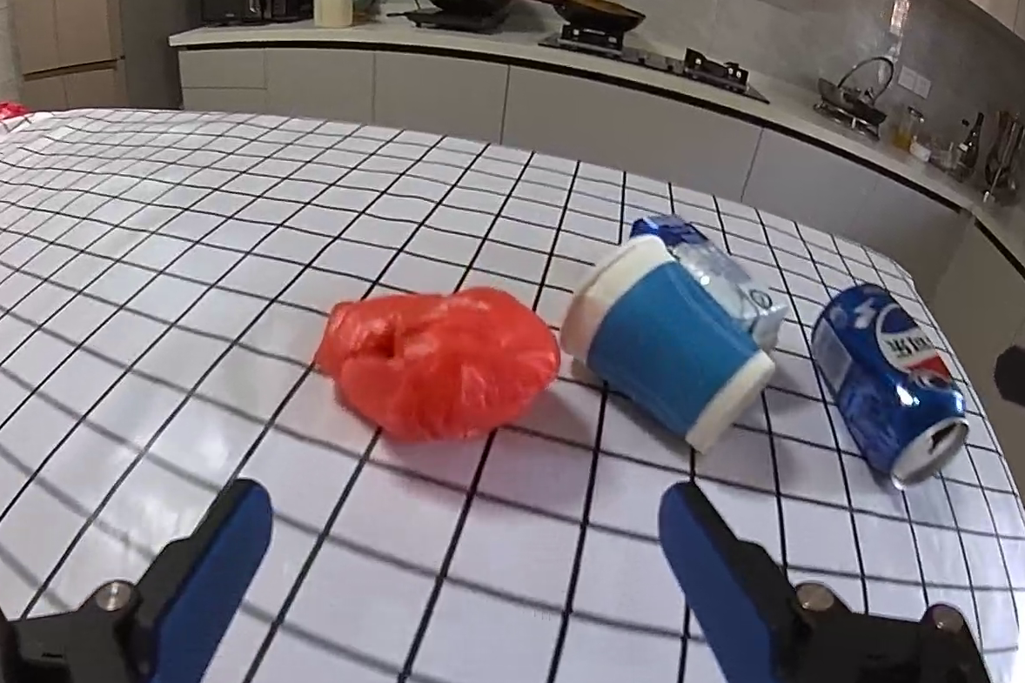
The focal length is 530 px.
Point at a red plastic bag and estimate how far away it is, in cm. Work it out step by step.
Location: (430, 365)
Edge pixels: (431, 296), (444, 438)
Span in pixels = sqrt((444 - 431)^2 + (438 - 296)^2) = 143 px
Physical span ≈ 5.4 cm
Distance from the camera = focal length * physical span / span in pixels = 530 * 5.4 / 143 = 20.0 cm
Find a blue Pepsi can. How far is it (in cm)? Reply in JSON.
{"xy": [894, 390], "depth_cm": 19.4}
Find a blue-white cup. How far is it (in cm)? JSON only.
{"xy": [638, 323], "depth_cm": 21.6}
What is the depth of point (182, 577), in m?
0.07
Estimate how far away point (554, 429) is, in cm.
22.7
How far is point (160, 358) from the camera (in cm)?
23.9
